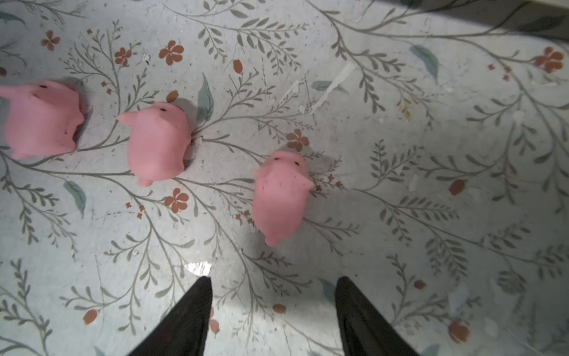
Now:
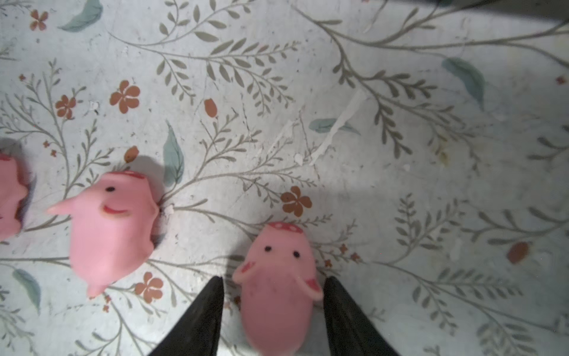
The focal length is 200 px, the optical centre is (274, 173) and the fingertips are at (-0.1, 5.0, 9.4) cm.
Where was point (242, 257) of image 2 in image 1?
[253, 180]
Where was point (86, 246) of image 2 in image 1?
[141, 149]
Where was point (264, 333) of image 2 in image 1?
[270, 216]
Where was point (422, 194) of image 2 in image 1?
[391, 140]
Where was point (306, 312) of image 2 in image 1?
[302, 202]
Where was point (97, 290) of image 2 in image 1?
[146, 182]
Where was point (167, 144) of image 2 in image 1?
[202, 91]
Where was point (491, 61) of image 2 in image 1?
[444, 50]
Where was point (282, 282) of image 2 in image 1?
[286, 178]
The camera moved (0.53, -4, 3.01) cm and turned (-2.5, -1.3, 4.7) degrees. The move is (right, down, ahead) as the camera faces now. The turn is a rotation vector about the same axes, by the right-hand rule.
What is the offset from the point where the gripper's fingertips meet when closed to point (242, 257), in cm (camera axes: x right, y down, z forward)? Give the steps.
Match in image 1: (253, 180)
Lens distortion: small
Corrected for the turn = (253, 180) rotated by (2.5, 1.3, -4.7) degrees = (258, 173)
Parallax in y = 173 - 257 = -84 px
Pixels from centre = 173 - 173 = 0 px
Depth = (focal length · move down - pixels from centre · move ahead) / parallax = (200 · (-4) - 0 · 3.01) / (-84) = (-800 - 0) / (-84) = -800 / (-84) = 9.5 cm
Right of the camera ≈ -1.5 cm
Down from the camera ≈ 3.8 cm
From the fingertips = (right, down, depth) - fingertips = (-1.5, 3.8, 9.5) - (-0.1, 5.0, 9.4) = (-1.4, -1.2, 0.1) cm
Between the fingers? maybe
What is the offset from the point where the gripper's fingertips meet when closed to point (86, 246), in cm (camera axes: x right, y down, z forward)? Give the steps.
Match in image 1: (141, 149)
Lens distortion: small
Corrected for the turn = (141, 149) rotated by (2.5, 1.3, -4.7) degrees = (145, 151)
Parallax in y = 151 - 246 = -95 px
Pixels from centre = 151 - 173 = -22 px
Depth = (focal length · move down - pixels from centre · move ahead) / parallax = (200 · (-4) - (-22) · 3.01) / (-95) = (-800 - (-66.22)) / (-95) = -733.78 / (-95) = 7.7 cm
Right of the camera = (x - centre x) · depth / focal length = (86 - 274) · 7.7 / 200 = -7.2 cm
Down from the camera = (y - centre y) · depth / focal length = (246 - 173) · 7.7 / 200 = 2.8 cm
From the fingertips = (right, down, depth) - fingertips = (-7.2, 2.8, 7.7) - (-0.1, 5.0, 9.4) = (-7.1, -2.2, -1.7) cm
Between the fingers? no
